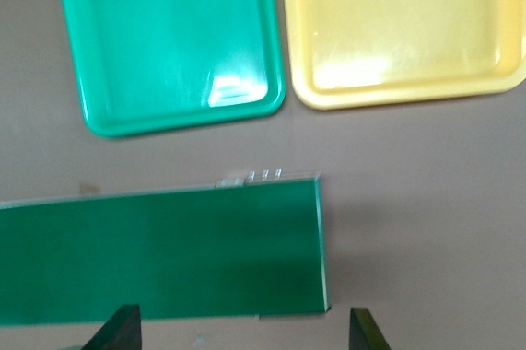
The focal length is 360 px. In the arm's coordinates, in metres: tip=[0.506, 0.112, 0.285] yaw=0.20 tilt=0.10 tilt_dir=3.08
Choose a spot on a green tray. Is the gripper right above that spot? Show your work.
Green tray: at (174, 41)
Where the gripper would land: (280, 222)
Error right in the image ≈ -0.132 m
Error up in the image ≈ 0.215 m
Image right, in the arm's axes = (cos(yaw), sin(yaw)) = (cos(0.20), sin(0.20)) = (0.980, 0.199)
Image up, in the arm's axes = (-sin(yaw), cos(yaw)) = (-0.199, 0.980)
Move = error right × image right + error up × image up = -0.132 × (0.980, 0.199) + 0.215 × (-0.199, 0.980) = (-0.172, 0.184) m
New position = tip + move = (0.506, 0.112) + (-0.172, 0.184) = (0.334, 0.296) m
Length of the move = √((-0.172)² + 0.184²) = 0.252 m
Lined up (within 0.02 m)? 0.252 ≥ 0.02, so no
